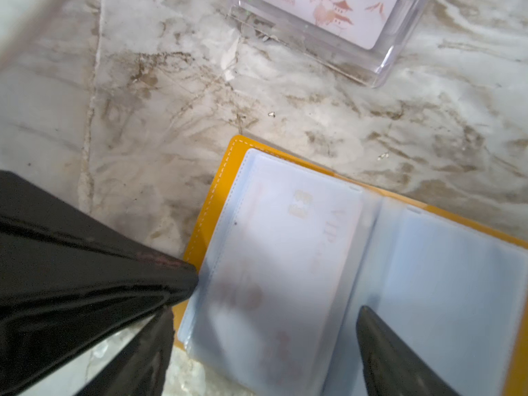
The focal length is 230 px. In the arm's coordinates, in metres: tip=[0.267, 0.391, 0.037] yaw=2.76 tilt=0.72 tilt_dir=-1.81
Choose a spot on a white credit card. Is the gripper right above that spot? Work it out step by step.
White credit card: pixel (349, 10)
Going straight down, the gripper lands at: (265, 313)
Error right in the image ~ 0.046 m
Error up in the image ~ 0.136 m
Image right, in the arm's axes = (cos(yaw), sin(yaw)) = (cos(2.76), sin(2.76)) = (-0.928, 0.372)
Image up, in the arm's axes = (-sin(yaw), cos(yaw)) = (-0.372, -0.928)
Move = error right * image right + error up * image up = 0.046 * (-0.928, 0.372) + 0.136 * (-0.372, -0.928) = (-0.093, -0.109) m
Goal = tip + move = (0.267, 0.391) + (-0.093, -0.109) = (0.174, 0.282) m
Length of the move = sqrt((-0.093)**2 + (-0.109)**2) = 0.143 m
Lined up (within 0.02 m)? 0.143 >= 0.02, so no
